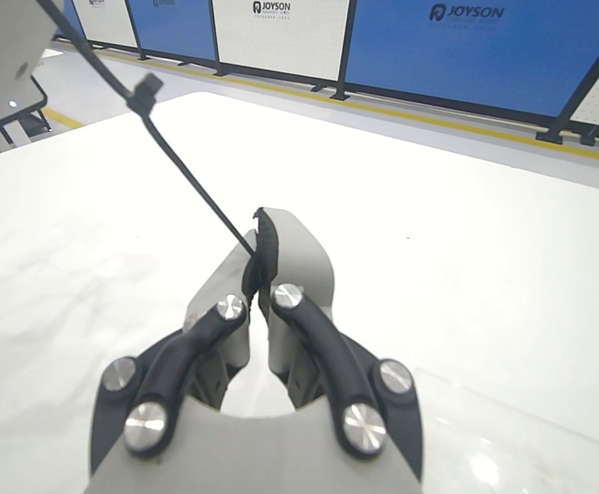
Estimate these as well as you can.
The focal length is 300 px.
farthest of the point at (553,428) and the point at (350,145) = The point at (350,145).
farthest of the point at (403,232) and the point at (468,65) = The point at (468,65).
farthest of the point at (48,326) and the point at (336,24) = The point at (336,24).
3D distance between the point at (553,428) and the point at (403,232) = 17.4 centimeters.
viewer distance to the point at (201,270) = 25.4 centimeters.
